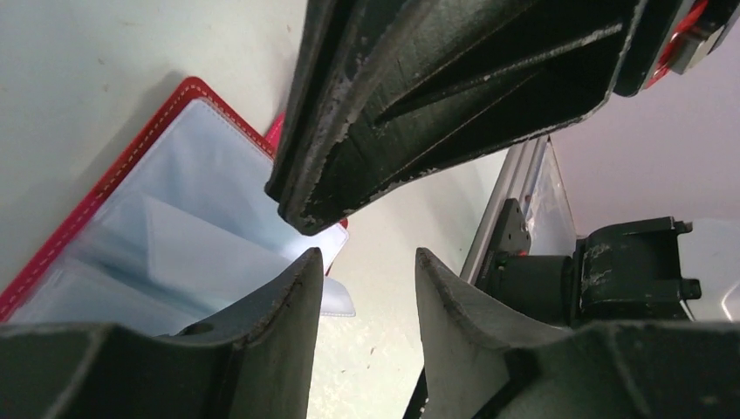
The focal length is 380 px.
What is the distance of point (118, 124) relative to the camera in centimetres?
12.9

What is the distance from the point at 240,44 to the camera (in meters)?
0.17

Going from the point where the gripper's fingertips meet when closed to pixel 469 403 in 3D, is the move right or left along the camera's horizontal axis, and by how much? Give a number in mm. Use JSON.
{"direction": "right", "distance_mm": 19}

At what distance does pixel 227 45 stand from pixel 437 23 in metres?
0.13

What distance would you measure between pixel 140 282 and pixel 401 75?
116 mm

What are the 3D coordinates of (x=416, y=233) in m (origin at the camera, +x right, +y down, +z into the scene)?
(0.032, 0.016, 0.269)

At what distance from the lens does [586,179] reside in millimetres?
591

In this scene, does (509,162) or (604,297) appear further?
(509,162)

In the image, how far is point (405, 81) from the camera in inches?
2.87

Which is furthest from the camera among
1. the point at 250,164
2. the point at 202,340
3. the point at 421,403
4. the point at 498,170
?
the point at 498,170

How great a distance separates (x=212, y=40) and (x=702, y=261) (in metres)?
0.31

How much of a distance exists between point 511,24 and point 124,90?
0.423ft

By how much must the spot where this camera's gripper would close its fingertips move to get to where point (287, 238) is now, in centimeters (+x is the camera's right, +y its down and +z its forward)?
(-3.9, -0.4, 3.1)

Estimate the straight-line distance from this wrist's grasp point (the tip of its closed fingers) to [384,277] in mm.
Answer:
91

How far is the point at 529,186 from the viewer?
468mm

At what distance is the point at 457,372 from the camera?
7.2 centimetres

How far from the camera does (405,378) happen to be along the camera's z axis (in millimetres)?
247

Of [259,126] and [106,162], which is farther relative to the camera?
[259,126]

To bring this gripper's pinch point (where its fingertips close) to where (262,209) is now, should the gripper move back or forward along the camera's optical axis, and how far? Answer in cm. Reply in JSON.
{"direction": "forward", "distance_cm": 2.3}

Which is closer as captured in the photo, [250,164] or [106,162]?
[106,162]

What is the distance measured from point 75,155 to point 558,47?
0.461 feet

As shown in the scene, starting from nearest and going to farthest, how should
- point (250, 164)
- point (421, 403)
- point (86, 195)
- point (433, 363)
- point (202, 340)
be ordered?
point (202, 340) < point (433, 363) < point (86, 195) < point (250, 164) < point (421, 403)

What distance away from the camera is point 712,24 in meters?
0.07

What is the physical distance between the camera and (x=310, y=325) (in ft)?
0.37

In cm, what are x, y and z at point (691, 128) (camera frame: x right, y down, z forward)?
(41.2, -10.6, 47.8)

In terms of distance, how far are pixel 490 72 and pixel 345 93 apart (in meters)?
0.03

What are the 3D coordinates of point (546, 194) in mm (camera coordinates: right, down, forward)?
(242, -23, 517)
